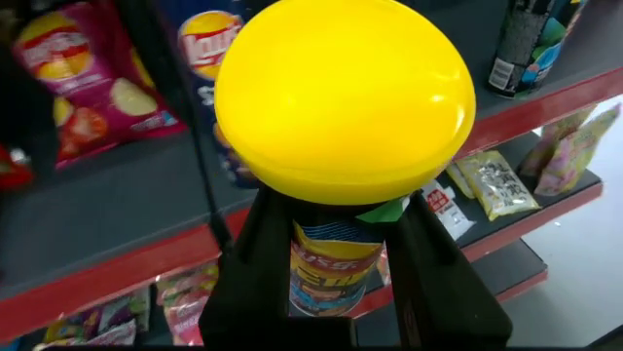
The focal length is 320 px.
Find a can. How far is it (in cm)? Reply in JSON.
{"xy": [539, 20], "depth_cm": 35.5}
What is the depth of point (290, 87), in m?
0.07
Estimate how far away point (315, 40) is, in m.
0.07
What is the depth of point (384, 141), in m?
0.06
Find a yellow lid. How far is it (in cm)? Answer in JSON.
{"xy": [345, 97], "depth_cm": 6.7}
